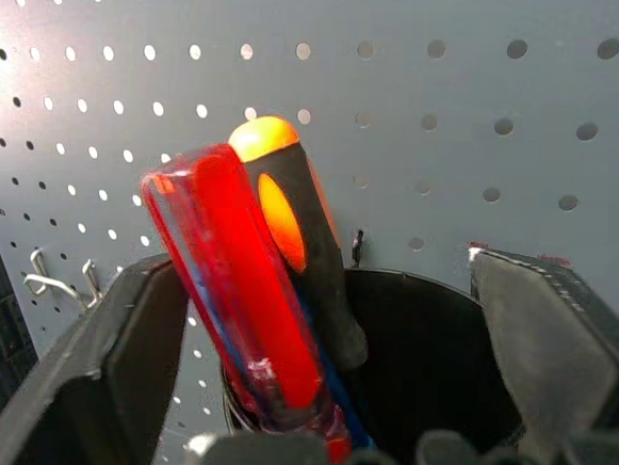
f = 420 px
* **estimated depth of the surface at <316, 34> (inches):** 6.6
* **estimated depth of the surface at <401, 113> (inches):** 6.6
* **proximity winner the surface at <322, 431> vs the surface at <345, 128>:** surface at <322, 431>
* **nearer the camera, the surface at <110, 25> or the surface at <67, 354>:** surface at <67, 354>
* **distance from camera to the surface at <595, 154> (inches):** 5.9
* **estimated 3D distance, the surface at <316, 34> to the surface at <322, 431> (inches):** 5.7
